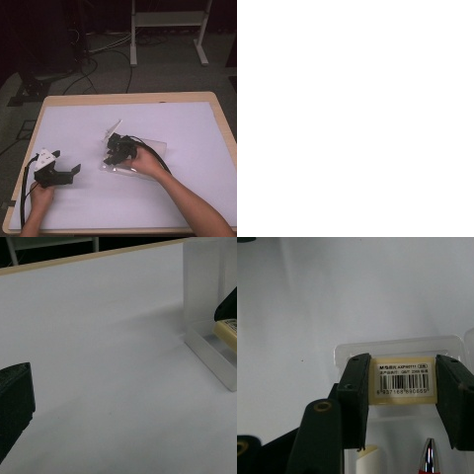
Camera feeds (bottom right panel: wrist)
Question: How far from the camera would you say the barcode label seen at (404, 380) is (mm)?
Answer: about 88mm

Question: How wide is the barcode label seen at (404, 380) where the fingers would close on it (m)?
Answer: about 0.014m

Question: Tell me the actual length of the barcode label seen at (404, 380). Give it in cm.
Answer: about 2.4cm

